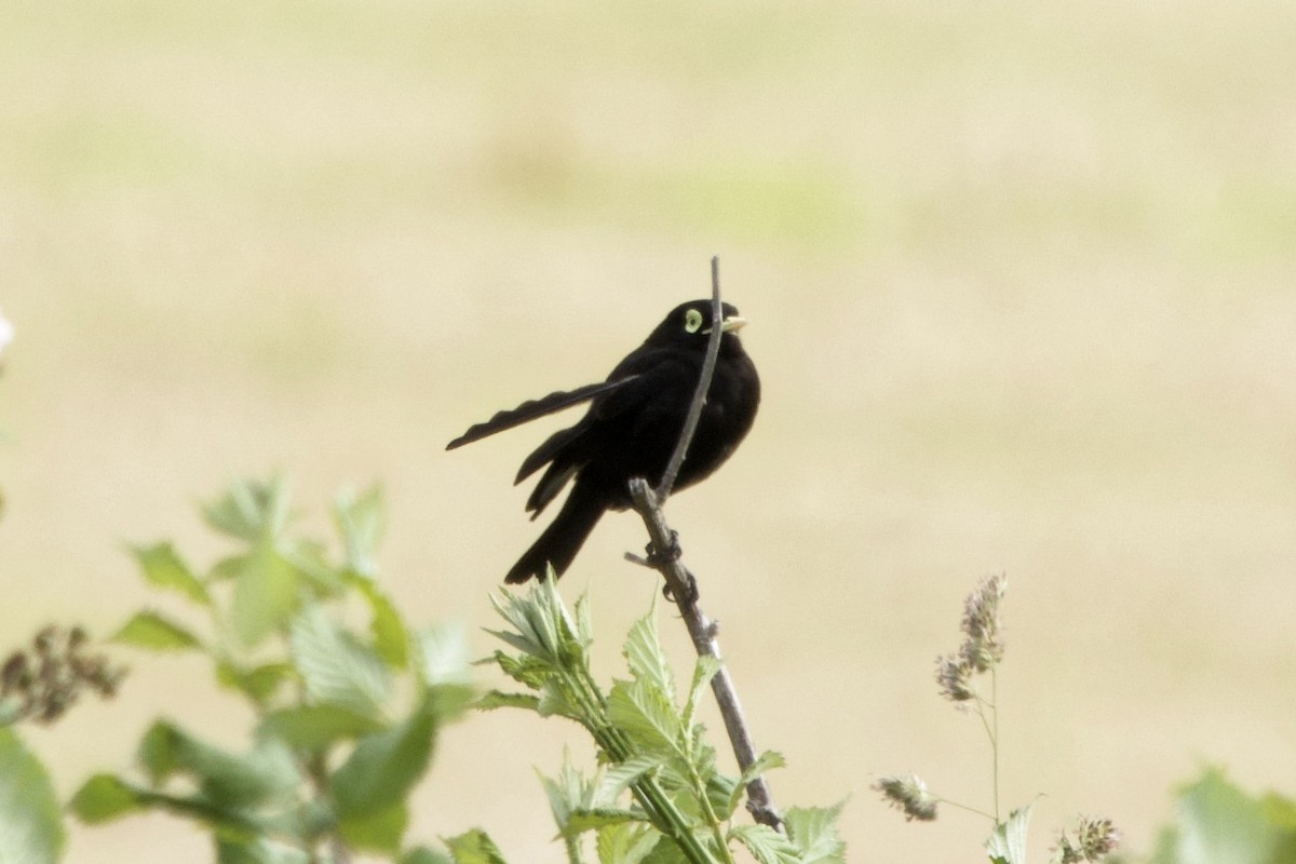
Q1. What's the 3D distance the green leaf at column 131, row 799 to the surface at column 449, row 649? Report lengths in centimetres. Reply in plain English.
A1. The Euclidean distance from the green leaf at column 131, row 799 to the surface at column 449, row 649 measures 13.0 cm.

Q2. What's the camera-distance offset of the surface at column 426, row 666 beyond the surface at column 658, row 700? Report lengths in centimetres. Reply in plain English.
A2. How much farther the surface at column 426, row 666 is than the surface at column 658, row 700 from the camera: 15.0 cm.

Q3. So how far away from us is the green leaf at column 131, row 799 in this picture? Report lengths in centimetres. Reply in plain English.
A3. The depth of the green leaf at column 131, row 799 is 89.4 cm.

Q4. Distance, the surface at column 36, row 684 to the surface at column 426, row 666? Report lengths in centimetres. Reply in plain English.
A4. The Euclidean distance from the surface at column 36, row 684 to the surface at column 426, row 666 measures 14.1 cm.

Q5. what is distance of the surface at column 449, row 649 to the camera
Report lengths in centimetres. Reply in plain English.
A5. The surface at column 449, row 649 lies at roughly 95.6 cm from the camera.

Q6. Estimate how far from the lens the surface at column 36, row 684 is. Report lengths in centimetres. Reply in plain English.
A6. The picture puts the surface at column 36, row 684 at a depth of 94.3 cm.

